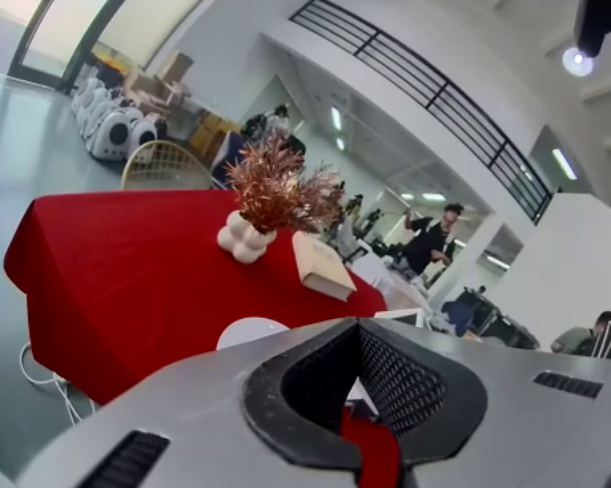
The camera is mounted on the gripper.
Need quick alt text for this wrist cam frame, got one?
A tilted view from a gripper of a red-covered table with a vase and a book in a bright, busy workspace.
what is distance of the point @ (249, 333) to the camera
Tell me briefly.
I'd say 0.3 meters.
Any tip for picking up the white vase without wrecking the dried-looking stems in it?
Grip the vase body, keep it upright
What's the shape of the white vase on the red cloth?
Bulbous, like clustered round lobes
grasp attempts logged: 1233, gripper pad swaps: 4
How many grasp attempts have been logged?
1233 grasp attempts have been logged.
